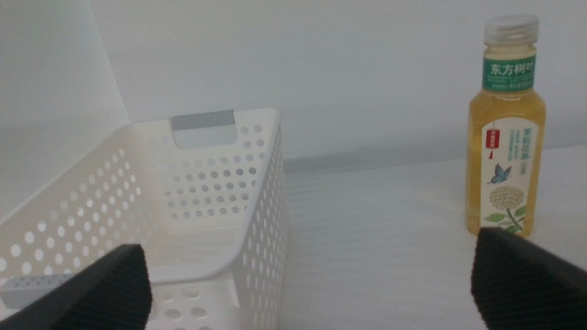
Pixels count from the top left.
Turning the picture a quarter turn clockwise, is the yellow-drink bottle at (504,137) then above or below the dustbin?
Below
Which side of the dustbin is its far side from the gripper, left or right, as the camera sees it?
Left
